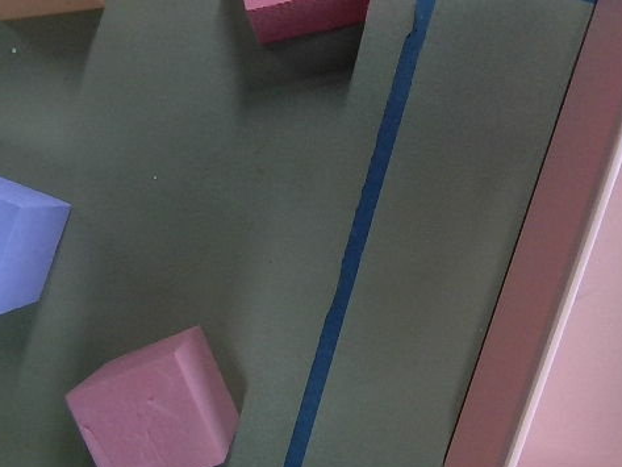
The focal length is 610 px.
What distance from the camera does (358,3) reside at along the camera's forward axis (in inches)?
11.89

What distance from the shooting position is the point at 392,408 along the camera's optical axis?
1.130ft

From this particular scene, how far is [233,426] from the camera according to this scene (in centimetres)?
32.6

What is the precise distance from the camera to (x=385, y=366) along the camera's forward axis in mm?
343

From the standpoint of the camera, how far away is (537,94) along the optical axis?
0.334 meters

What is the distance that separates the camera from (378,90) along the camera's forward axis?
1.100 ft

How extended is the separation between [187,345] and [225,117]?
126 mm

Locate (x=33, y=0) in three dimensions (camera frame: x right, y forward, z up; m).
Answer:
(-0.145, 0.316, 0.121)

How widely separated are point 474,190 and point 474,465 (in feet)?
0.469

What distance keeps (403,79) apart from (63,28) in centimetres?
19.0

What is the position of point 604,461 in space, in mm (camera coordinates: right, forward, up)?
(165, 341, -128)

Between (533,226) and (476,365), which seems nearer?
(533,226)

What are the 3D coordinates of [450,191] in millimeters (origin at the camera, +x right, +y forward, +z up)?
(77, 337, 23)

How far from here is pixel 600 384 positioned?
0.339 meters

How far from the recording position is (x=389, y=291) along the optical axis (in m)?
0.341

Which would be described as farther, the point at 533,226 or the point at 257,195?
the point at 257,195

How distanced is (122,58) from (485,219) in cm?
21.9

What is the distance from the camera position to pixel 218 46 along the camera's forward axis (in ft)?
1.103

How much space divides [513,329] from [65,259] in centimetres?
24.5

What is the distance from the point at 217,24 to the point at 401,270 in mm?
169
